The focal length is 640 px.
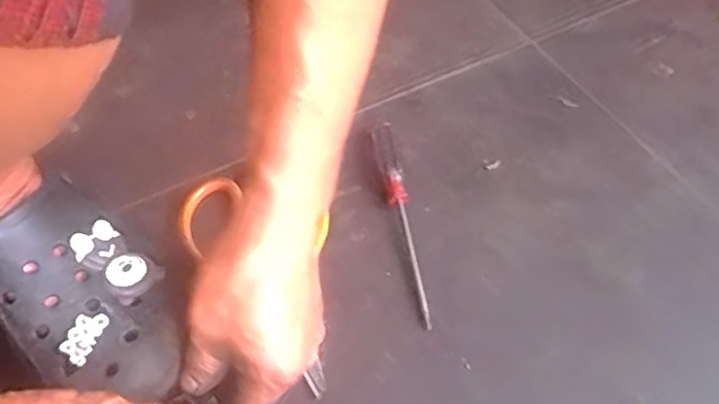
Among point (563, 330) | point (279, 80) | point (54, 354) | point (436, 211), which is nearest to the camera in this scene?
point (279, 80)

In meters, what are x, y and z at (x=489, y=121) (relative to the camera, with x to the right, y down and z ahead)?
(0.105, -0.066, 0.527)

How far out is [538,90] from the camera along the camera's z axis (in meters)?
0.55

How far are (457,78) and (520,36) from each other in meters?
0.08

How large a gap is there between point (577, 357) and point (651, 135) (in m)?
0.21

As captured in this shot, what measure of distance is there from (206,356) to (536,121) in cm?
33.6

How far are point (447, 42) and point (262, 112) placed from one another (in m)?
0.32

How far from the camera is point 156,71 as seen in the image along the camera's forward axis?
20.27 inches

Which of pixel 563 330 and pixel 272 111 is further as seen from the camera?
pixel 563 330

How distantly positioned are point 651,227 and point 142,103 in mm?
398

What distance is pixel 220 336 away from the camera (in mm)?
313

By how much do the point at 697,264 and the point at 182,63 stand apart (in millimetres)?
420

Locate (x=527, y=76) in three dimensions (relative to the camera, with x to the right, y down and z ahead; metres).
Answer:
(0.143, -0.107, 0.560)

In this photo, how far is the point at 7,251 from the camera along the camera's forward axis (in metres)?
0.34

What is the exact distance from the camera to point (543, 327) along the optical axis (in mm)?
421

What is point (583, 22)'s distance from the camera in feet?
1.98

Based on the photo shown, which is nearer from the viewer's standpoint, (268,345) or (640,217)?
(268,345)

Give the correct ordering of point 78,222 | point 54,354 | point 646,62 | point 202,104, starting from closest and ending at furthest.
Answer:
point 54,354 → point 78,222 → point 202,104 → point 646,62

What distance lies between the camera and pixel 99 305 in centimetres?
35.1

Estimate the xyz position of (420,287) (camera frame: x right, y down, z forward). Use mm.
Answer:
(40, 57, 426)

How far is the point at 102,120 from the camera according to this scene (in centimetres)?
50.5

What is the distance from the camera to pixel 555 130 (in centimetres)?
52.4

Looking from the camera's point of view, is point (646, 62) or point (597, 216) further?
point (646, 62)
